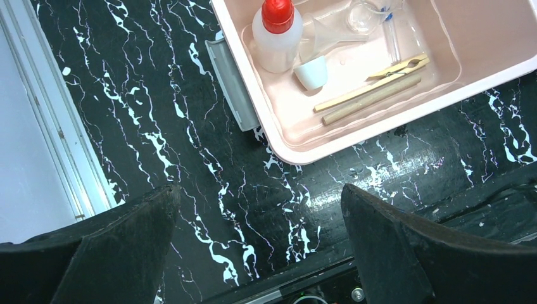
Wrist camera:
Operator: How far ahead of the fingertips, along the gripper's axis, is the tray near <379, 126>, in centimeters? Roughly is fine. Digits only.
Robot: 11
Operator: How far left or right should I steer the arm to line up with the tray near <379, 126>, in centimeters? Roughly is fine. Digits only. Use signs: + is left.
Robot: -11
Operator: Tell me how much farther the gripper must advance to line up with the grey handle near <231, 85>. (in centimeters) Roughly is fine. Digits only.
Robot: 16
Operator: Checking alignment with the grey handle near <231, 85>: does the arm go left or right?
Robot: left
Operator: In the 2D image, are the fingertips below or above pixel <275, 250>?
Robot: Above
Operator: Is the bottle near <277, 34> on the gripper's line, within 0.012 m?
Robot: No
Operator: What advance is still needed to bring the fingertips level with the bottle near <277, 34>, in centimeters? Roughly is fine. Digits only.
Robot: 21
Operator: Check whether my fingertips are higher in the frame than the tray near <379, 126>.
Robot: No
